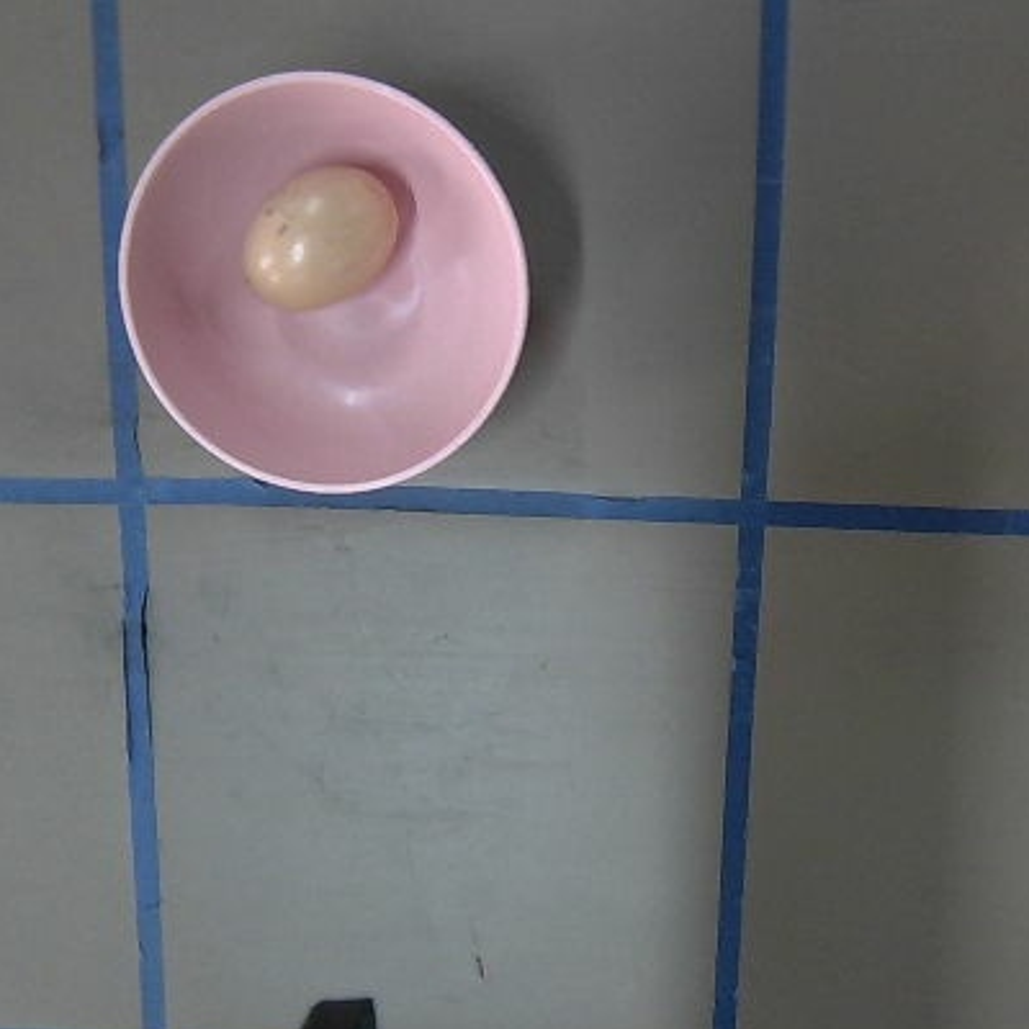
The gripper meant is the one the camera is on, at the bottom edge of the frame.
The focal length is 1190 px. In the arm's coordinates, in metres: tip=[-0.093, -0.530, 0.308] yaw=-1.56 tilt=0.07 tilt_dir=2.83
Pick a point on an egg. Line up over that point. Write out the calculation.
Egg: at (320, 237)
Going straight down, the gripper lands at: (690, 605)
Gap right in the picture: about -0.131 m
Gap up in the picture: about 0.136 m
Picture right, in the arm's axes = (cos(yaw), sin(yaw)) = (cos(-1.56), sin(-1.56)) = (0.011, -1.000)
Picture up, in the arm's axes = (-sin(yaw), cos(yaw)) = (1.000, 0.011)
Move = gap right * picture right + gap up * picture up = -0.131 * (0.011, -1.000) + 0.136 * (1.000, 0.011) = (0.135, 0.132) m
Goal = tip + move = (-0.093, -0.530) + (0.135, 0.132) = (0.042, -0.398) m
Length of the move = sqrt(0.135^2 + 0.132^2) = 0.189 m
Lined up to begin with (within 0.02 m)? 0.189 >= 0.02, so no
